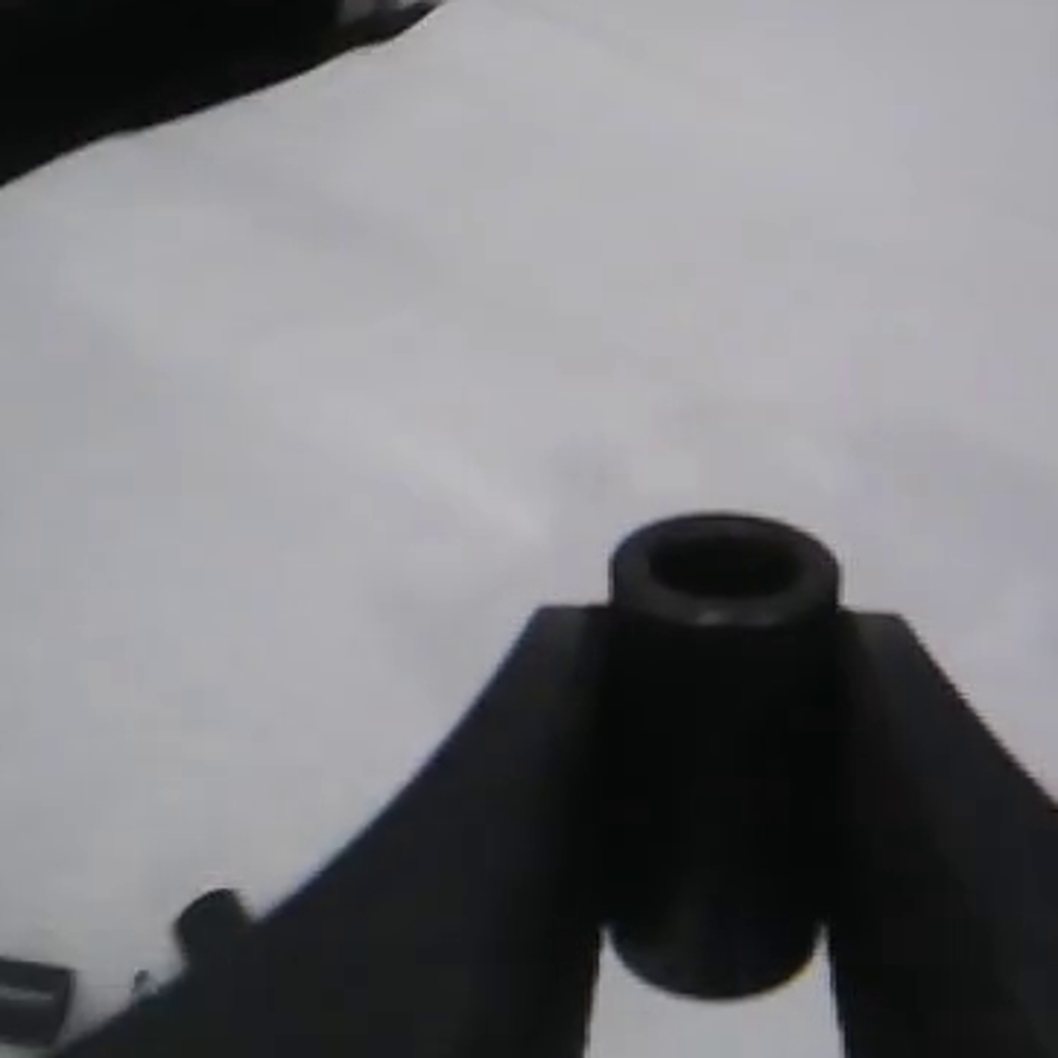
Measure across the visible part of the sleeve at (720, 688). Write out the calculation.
True span ≈ 3.6 cm
Opposite edges: (720, 515), (720, 998)
Span in pixels = 998 − 515 = 483 px
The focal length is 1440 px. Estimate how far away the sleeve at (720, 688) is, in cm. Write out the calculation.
Distance from the camera = focal length × true span / span in pixels = 1440 × 3.6 / 483 = 10.7 cm
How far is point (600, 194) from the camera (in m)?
0.669
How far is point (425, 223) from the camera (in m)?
0.623
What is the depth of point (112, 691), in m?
0.426
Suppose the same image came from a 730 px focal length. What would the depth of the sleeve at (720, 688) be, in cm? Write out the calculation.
Distance from the camera = focal length × true span / span in pixels = 730 × 3.6 / 483 = 5.4 cm
